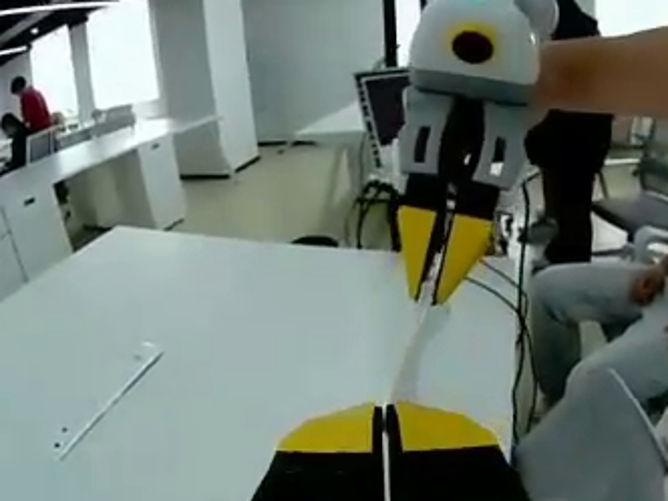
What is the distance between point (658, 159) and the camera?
1670 millimetres

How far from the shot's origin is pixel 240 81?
14.883 ft

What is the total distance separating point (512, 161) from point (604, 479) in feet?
1.002

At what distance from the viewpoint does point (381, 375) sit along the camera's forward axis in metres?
0.615

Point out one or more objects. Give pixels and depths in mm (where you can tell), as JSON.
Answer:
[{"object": "slim strip", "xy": [113, 399], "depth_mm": 598}, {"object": "white tabletop", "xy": [23, 427]}]

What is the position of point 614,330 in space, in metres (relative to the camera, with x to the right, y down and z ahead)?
(0.731, 0.234, 0.934)

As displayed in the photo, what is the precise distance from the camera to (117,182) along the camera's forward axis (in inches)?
123.54

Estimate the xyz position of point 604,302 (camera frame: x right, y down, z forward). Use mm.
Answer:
(688, 153, 930)

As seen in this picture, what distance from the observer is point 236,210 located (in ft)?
11.634

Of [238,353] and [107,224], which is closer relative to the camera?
[238,353]

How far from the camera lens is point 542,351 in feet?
3.602

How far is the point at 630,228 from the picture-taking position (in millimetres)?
1548

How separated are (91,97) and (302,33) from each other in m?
3.433

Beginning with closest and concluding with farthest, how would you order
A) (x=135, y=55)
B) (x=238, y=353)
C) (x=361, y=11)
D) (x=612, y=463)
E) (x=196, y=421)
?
(x=612, y=463) < (x=196, y=421) < (x=238, y=353) < (x=361, y=11) < (x=135, y=55)

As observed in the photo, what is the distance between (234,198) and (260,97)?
203.4cm

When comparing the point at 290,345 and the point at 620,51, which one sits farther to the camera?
the point at 290,345

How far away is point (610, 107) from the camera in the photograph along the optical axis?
0.277 m

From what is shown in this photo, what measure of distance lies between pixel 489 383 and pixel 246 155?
15.225ft
